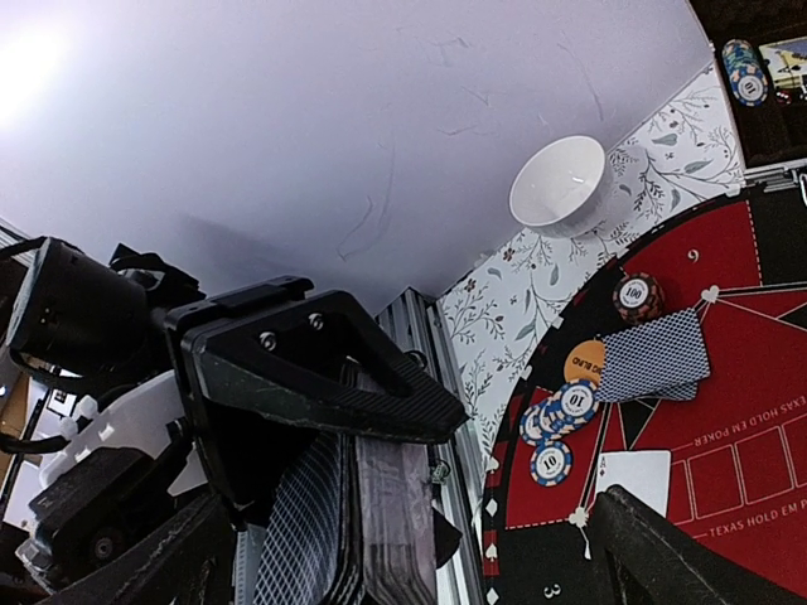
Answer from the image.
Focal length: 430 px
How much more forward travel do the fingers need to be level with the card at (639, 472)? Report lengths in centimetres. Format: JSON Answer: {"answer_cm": 12.7}
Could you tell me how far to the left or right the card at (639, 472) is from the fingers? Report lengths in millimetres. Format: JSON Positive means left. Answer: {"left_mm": -174}
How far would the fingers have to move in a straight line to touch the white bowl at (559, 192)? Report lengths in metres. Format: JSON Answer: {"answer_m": 0.423}
